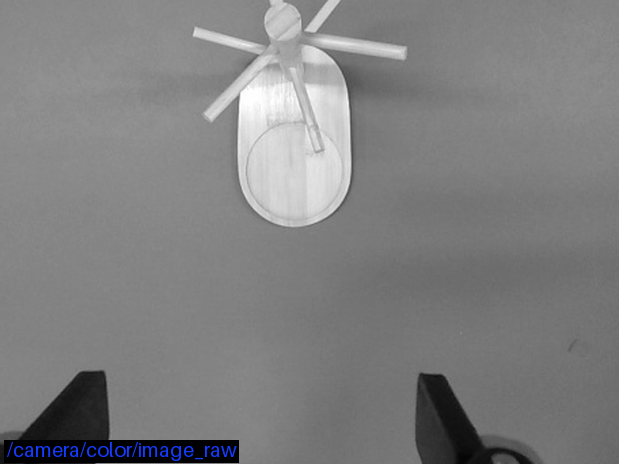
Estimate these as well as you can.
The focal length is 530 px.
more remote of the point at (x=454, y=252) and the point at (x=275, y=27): The point at (x=454, y=252).
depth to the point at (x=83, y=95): 63.3 centimetres.
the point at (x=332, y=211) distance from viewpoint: 65.1 centimetres.
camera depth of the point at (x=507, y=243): 67.1 centimetres.
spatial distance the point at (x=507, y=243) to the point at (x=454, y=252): 6.7 centimetres.
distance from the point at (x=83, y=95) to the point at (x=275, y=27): 38.6 centimetres.
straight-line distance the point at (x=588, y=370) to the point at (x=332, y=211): 40.0 centimetres.
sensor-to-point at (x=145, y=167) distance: 65.0 centimetres.
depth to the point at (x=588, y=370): 70.4 centimetres.
